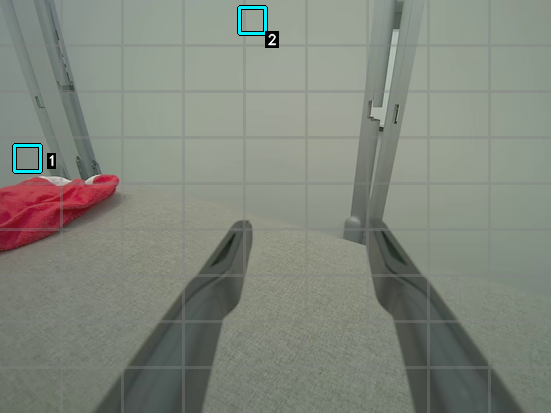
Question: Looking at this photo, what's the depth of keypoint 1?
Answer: 96.9 cm

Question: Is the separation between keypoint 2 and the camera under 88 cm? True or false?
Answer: true

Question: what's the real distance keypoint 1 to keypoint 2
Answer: 88.0 cm

